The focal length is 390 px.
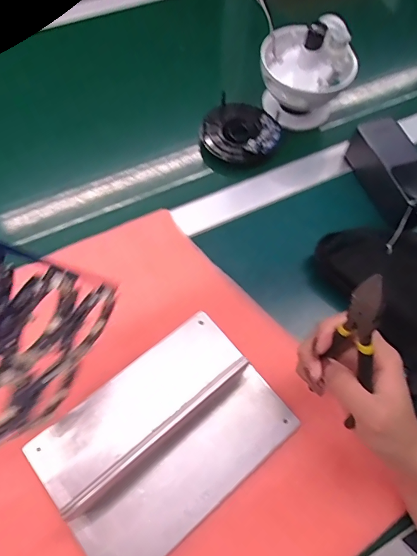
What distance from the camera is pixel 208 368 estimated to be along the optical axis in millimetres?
374

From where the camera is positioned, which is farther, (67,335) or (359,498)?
(359,498)

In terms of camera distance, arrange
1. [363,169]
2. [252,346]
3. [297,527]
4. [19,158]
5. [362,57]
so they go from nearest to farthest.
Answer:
[297,527] < [252,346] < [363,169] < [19,158] < [362,57]

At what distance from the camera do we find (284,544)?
0.321m

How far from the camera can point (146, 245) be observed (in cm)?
43.2

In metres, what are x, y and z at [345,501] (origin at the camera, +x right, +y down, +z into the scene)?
(0.120, 0.194, 0.337)

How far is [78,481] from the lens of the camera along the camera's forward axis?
1.078 ft

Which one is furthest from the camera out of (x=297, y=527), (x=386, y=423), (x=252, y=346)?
(x=252, y=346)

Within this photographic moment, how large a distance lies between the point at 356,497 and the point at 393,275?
0.222 metres

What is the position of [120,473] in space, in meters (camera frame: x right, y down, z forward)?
(-0.075, 0.167, 0.331)

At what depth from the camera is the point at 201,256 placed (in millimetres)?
427

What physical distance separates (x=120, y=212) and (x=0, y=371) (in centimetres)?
27.7

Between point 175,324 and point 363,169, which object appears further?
point 363,169

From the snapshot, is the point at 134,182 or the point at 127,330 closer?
the point at 127,330

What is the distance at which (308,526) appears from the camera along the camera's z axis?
327 mm

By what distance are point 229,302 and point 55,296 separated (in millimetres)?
199

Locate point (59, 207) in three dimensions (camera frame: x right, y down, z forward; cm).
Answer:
(-18.0, -8.5, 46.8)

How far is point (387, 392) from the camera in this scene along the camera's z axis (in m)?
0.279

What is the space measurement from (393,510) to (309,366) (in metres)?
0.160

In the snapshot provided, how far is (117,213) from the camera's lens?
1.548 ft

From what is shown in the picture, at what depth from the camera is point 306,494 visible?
0.338m

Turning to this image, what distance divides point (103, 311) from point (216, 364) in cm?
12.1

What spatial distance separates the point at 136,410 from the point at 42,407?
0.086 metres
